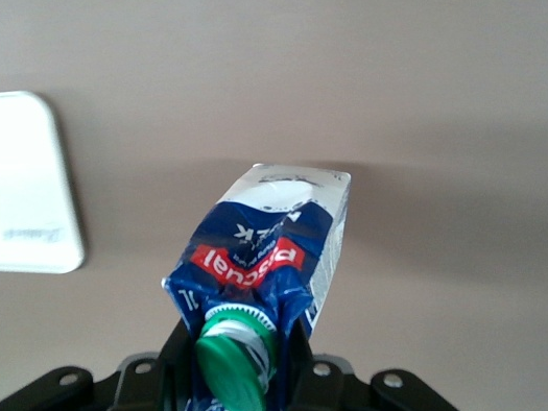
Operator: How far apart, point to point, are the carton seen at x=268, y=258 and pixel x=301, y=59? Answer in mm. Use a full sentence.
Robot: The 3D distance between the carton seen at x=268, y=258 and pixel x=301, y=59 comes to 264 mm.
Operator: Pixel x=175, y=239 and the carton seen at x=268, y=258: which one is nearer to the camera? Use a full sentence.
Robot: From the camera's viewpoint, the closer of pixel x=175, y=239 and the carton seen at x=268, y=258 is the carton seen at x=268, y=258.
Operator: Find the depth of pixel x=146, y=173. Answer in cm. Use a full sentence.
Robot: Pixel x=146, y=173 has a depth from the camera of 43.7 cm.
